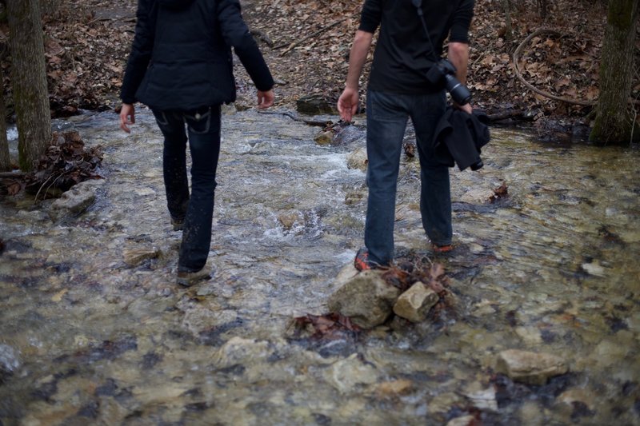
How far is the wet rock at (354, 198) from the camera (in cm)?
621.1
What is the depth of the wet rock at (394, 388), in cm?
304.3
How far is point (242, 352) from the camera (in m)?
3.400
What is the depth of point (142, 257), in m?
4.773
